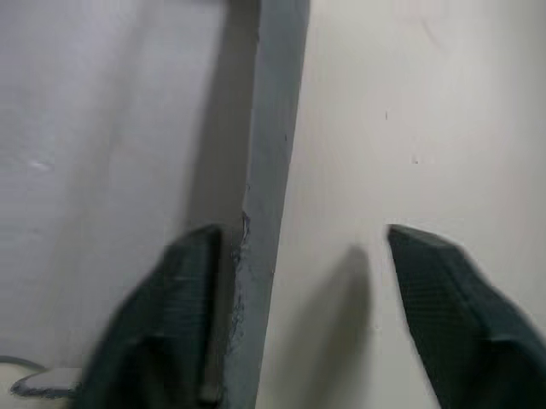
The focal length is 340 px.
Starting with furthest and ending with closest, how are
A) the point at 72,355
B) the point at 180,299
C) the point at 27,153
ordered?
the point at 27,153 > the point at 72,355 > the point at 180,299

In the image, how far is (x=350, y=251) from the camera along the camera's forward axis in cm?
10.6

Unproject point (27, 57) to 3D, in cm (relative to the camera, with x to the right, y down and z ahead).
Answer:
(-9.3, -5.6, 12.5)

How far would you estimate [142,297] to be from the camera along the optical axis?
6.6cm

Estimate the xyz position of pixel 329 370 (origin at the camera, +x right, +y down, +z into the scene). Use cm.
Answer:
(1.6, 4.7, 9.5)

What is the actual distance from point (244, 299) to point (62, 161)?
79mm

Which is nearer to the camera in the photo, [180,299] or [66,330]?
[180,299]

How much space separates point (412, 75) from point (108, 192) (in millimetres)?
120

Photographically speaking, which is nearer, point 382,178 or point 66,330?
point 66,330

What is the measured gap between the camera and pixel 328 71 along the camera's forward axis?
126 mm

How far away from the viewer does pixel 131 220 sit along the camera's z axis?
0.105m

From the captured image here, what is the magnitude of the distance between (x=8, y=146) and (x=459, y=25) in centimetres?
18.0

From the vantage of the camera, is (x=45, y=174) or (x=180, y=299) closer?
(x=180, y=299)

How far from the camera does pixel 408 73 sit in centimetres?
13.0

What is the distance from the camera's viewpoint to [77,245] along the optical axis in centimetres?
10.2

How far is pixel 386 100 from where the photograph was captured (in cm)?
12.6

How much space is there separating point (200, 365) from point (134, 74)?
104 millimetres

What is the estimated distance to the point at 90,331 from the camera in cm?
9.3

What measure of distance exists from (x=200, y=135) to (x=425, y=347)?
0.093 metres

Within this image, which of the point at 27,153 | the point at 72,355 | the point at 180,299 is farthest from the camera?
the point at 27,153

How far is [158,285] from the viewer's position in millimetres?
69

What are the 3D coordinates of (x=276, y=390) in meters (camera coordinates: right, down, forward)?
(0.001, 0.051, 0.092)

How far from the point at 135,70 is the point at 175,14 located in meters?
0.030
